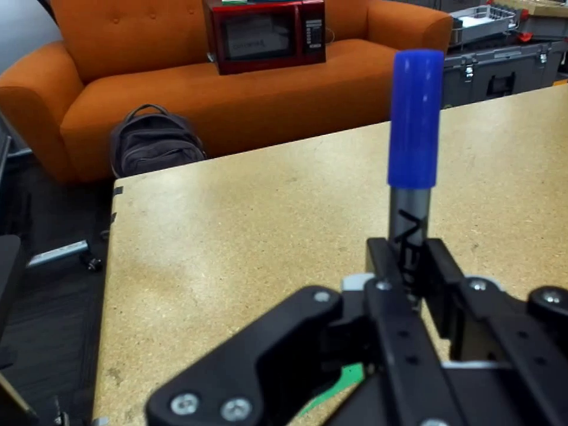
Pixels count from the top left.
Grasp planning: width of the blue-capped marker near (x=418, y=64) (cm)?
1.6 centimetres.
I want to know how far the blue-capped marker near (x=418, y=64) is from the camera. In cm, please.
13.9 centimetres.
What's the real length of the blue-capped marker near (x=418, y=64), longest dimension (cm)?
7.7 centimetres.
